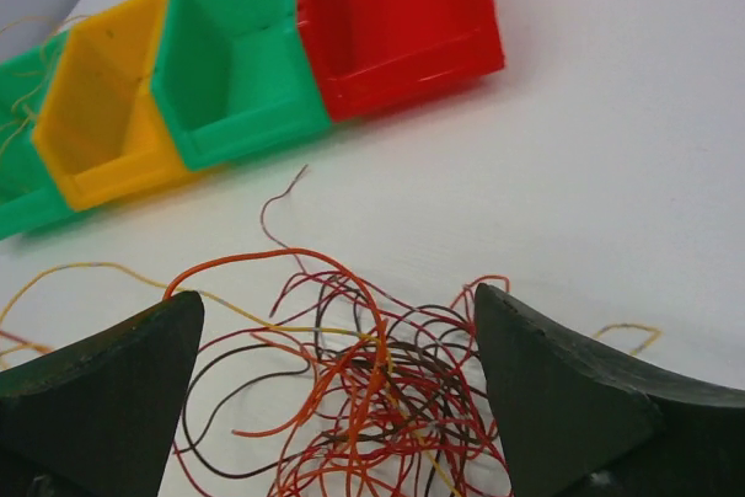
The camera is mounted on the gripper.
The approach depth from the fingertips to the yellow bin at (101, 139) is about 27.6 cm.
Along the tool axis, the red plastic bin at (396, 14) sits beyond the tool tip by 31.5 cm.
The red plastic bin at (396, 14) is positioned to the gripper's right.
To be in line with the yellow bin at (101, 139), the fingertips should slide 22.8 cm left.
